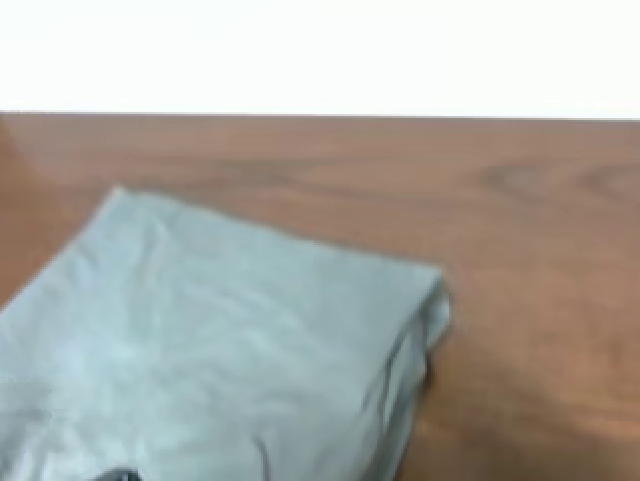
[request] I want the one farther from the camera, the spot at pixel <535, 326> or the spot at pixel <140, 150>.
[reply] spot at pixel <140, 150>
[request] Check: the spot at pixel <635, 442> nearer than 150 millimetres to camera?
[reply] nope
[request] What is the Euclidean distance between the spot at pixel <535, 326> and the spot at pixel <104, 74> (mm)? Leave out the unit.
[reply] 501
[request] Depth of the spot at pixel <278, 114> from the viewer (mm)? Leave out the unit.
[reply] 674
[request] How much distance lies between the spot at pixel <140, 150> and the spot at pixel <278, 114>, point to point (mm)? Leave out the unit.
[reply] 134
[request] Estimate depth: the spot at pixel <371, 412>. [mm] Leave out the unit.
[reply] 313
